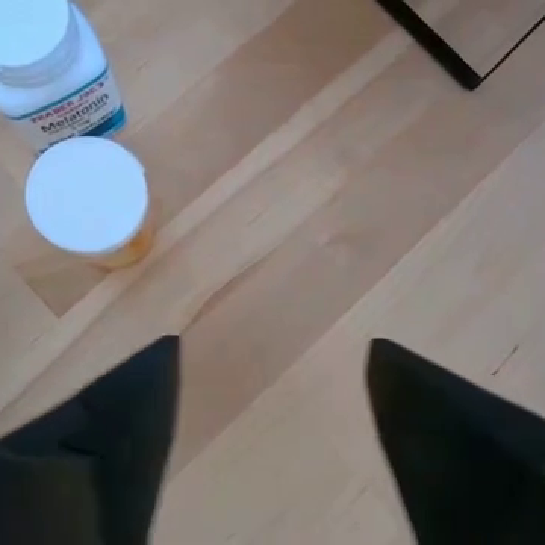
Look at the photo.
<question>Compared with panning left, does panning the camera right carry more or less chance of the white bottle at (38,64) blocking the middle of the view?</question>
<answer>less</answer>
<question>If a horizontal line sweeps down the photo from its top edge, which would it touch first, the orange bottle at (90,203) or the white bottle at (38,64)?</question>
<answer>the white bottle</answer>
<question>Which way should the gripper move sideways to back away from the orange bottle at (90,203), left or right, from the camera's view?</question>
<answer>right</answer>
